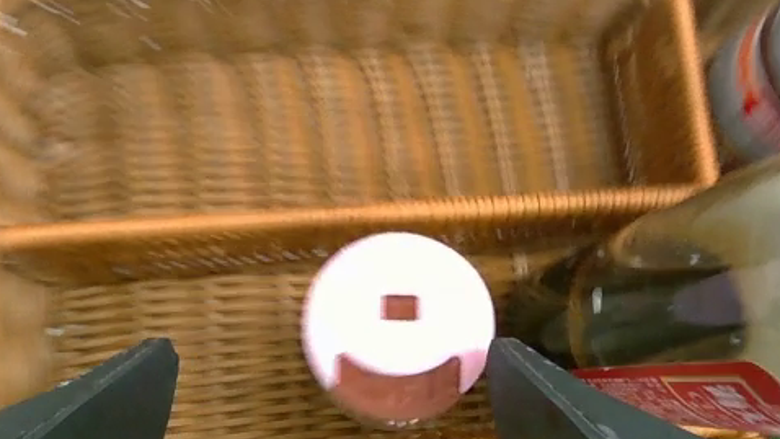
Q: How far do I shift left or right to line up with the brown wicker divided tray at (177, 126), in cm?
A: left 6.9
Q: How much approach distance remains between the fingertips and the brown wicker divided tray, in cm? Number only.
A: 14.4
